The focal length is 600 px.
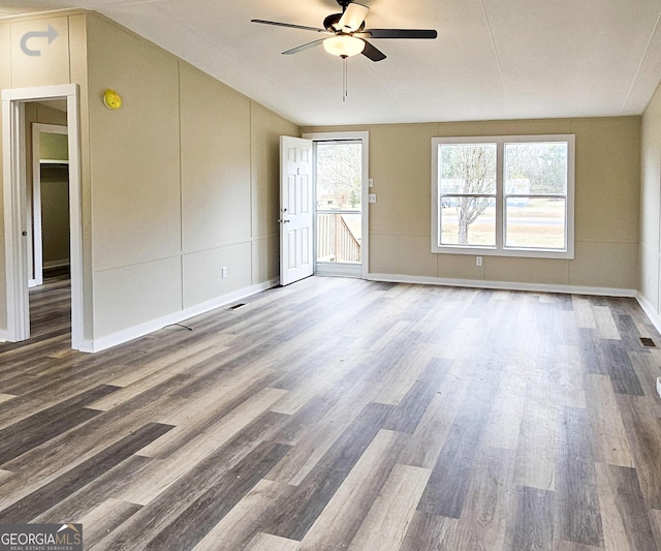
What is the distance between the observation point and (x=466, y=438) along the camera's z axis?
3141 mm

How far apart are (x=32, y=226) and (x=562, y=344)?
21.8ft

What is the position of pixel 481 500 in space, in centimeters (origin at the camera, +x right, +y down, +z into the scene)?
(63, 93, 250)

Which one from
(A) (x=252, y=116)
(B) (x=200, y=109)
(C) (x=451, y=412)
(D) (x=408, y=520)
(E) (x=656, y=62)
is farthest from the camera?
(A) (x=252, y=116)

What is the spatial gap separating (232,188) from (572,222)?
4227mm

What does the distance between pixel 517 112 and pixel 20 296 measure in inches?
230

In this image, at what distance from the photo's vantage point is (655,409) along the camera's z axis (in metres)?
3.52

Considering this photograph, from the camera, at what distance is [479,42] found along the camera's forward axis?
5137mm

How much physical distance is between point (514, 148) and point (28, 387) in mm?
6315

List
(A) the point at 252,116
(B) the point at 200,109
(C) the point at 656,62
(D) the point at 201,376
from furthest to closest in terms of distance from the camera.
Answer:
(A) the point at 252,116 > (B) the point at 200,109 > (C) the point at 656,62 > (D) the point at 201,376

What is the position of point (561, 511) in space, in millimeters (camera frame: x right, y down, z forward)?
(921, 940, 2412)

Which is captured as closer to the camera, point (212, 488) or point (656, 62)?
point (212, 488)

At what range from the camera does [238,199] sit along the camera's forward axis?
23.1ft

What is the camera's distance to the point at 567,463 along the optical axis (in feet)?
9.34

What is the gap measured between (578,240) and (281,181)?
3.84m

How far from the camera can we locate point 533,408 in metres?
3.57

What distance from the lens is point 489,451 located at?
299cm

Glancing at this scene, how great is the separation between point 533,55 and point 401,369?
3.06 m

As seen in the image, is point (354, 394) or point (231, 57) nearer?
point (354, 394)

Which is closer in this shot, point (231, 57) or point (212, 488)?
point (212, 488)

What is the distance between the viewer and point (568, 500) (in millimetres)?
2492

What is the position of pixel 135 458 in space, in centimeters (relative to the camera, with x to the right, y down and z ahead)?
(-93, 87, 289)

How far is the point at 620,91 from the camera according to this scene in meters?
6.21
